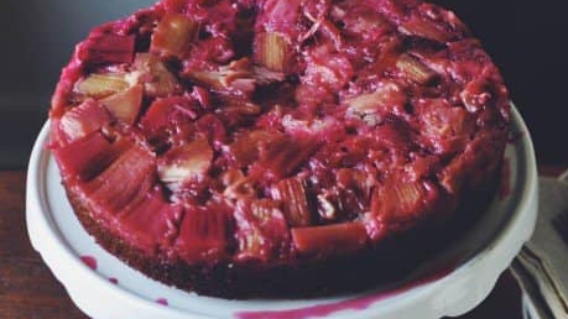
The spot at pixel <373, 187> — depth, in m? 0.907
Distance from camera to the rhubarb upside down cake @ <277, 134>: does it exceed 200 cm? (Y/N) N
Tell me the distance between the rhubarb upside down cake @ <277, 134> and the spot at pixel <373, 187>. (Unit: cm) 6.3
